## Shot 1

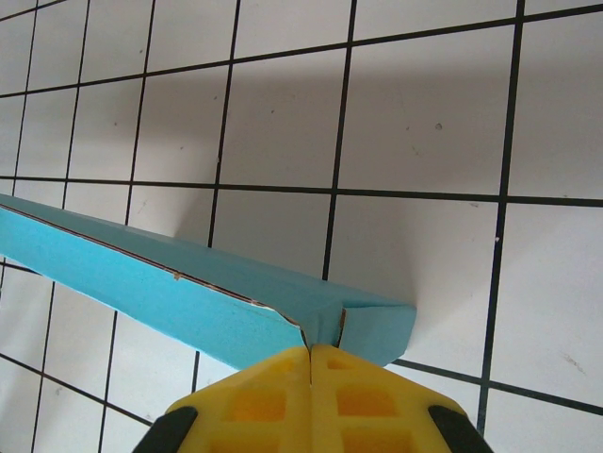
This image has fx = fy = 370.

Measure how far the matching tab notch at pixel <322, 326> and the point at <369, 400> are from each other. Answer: 1.2 in
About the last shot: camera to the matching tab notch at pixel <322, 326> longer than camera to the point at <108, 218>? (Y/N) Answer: N
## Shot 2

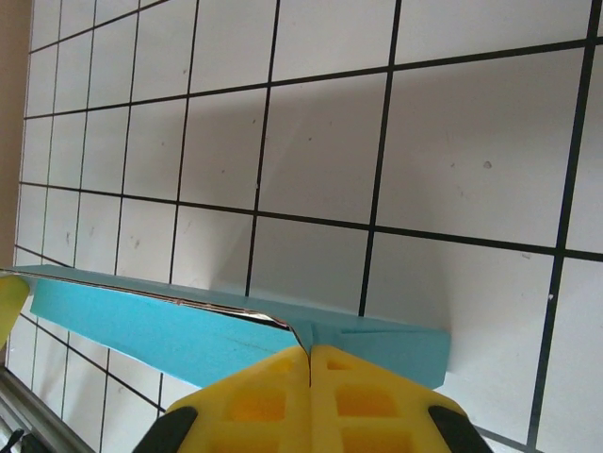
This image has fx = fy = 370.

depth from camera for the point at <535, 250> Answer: 7.3 in
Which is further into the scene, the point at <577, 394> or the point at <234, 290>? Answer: the point at <234, 290>
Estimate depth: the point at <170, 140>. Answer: 14.2 in
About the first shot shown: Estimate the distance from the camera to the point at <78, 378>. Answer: 13.9 in
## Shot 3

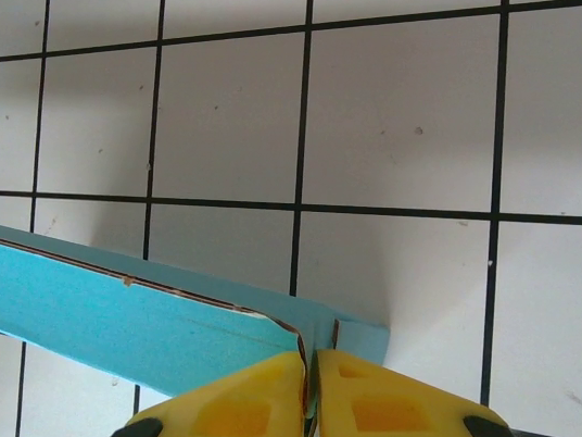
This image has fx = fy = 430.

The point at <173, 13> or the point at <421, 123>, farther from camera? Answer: the point at <173, 13>
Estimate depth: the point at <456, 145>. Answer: 8.2 in
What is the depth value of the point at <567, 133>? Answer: 7.5 in
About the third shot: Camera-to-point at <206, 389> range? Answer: 2.9 in
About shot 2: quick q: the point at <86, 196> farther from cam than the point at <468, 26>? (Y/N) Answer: Y
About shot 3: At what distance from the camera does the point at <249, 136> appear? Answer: 9.8 in
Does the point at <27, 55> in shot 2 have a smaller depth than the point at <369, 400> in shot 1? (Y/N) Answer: N
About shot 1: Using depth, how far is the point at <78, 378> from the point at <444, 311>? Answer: 13.4 in
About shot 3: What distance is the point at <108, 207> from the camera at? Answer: 11.2 in
